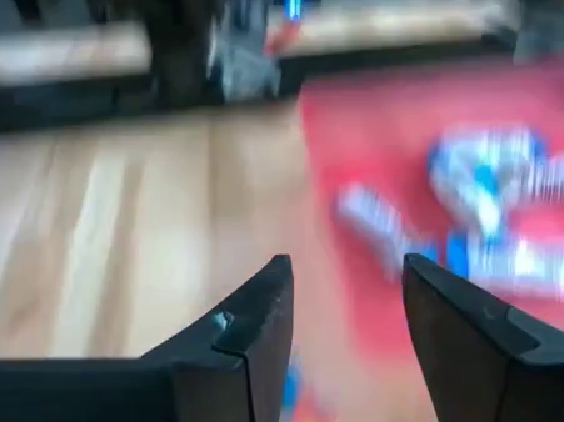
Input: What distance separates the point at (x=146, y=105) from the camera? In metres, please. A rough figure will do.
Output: 0.38 m
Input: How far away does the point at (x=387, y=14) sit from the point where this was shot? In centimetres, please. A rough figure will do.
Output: 51 cm
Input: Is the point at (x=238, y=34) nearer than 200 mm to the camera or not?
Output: no
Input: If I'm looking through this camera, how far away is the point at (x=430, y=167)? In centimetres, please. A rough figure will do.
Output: 31 cm
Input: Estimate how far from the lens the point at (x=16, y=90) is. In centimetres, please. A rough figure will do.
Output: 36 cm
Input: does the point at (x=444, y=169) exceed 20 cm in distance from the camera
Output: yes
